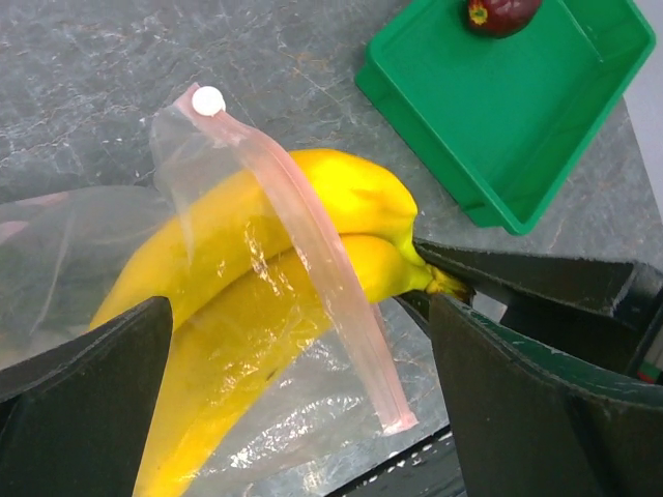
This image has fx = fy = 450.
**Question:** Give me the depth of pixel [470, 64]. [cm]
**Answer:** Somewhere near 53.2 centimeters.

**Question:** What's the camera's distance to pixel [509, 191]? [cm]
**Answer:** 52.7 centimeters from the camera.

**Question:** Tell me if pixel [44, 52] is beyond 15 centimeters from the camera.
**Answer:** yes

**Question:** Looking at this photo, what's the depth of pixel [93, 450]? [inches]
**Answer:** 3.6 inches from the camera.

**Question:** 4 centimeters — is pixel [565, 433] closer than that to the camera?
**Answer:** no

